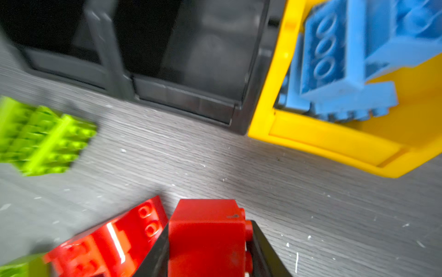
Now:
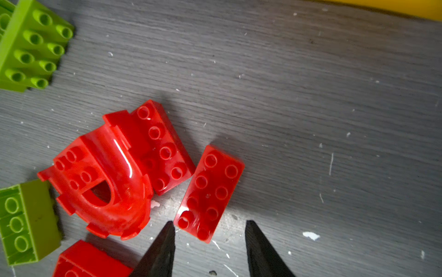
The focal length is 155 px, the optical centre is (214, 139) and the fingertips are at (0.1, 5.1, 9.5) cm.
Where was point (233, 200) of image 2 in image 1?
out of view
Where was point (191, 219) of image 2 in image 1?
out of view
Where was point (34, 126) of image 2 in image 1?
[48, 202]
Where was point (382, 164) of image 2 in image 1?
[338, 266]
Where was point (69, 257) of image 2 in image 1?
out of view
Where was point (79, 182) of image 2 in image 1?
[80, 272]
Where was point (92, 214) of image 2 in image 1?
out of view
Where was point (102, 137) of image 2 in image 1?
[107, 234]
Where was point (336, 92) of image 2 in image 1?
[298, 201]
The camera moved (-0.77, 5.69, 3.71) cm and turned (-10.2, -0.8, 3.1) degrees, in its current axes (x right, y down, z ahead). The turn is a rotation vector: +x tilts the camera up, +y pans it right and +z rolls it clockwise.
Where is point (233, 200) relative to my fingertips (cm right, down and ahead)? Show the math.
Match in image 1: out of view, so can't triangulate
Estimated depth: about 13.2 cm
Right of the camera: about 1.6 cm
Down from the camera: about 4.9 cm
Offset = (right, down, depth) - fingertips = (1.6, 4.9, 13.2) - (0.1, 5.1, 9.5) = (1.5, -0.2, 3.7) cm
If I closed now, would that point be between the fingertips? no
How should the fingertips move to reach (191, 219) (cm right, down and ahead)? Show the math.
Match in image 1: out of view, so can't triangulate
Estimated depth: about 11.6 cm
Right of the camera: about -1.7 cm
Down from the camera: about 5.6 cm
Offset = (right, down, depth) - fingertips = (-1.7, 5.6, 11.6) - (0.1, 5.1, 9.5) = (-1.8, 0.5, 2.1) cm
If I closed now, would that point be between the fingertips? no
